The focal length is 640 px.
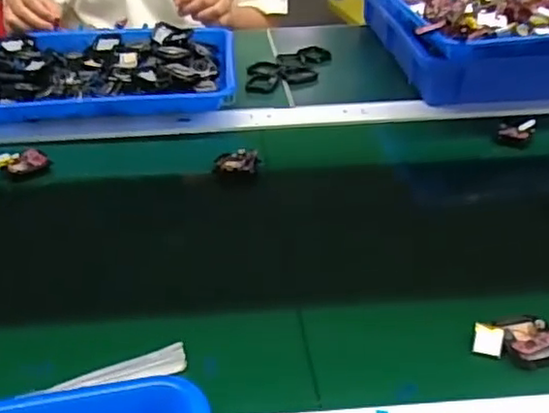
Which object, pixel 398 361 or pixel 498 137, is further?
pixel 498 137

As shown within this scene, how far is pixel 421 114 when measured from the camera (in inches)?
29.99

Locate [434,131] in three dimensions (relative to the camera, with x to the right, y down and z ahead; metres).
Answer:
(0.187, -0.088, 0.763)

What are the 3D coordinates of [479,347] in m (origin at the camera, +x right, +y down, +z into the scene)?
(0.145, 0.100, 0.458)

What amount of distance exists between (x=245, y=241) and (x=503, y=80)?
34.9 cm

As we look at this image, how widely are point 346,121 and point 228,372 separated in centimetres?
40.2

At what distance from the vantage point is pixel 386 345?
464mm

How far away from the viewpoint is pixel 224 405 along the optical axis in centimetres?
41.8

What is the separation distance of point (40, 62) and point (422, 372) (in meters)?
0.582

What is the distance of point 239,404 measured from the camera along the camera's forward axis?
1.375 ft

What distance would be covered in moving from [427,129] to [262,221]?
222 millimetres

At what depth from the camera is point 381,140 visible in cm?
78.4

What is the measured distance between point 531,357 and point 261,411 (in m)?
0.190

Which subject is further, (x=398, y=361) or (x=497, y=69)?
(x=497, y=69)

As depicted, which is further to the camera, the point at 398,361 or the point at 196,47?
the point at 196,47

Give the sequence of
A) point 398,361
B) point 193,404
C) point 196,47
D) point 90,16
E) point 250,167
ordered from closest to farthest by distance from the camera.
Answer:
1. point 193,404
2. point 398,361
3. point 250,167
4. point 196,47
5. point 90,16

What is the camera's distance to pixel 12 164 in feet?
2.119

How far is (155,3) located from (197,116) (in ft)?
1.364

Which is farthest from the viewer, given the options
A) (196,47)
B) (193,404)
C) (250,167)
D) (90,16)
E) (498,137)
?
(90,16)

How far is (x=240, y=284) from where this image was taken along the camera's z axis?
30.08 inches

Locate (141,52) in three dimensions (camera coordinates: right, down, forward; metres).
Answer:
(-0.174, -0.201, 0.836)

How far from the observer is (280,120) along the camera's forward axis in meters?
0.746

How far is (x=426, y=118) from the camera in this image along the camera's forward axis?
759mm
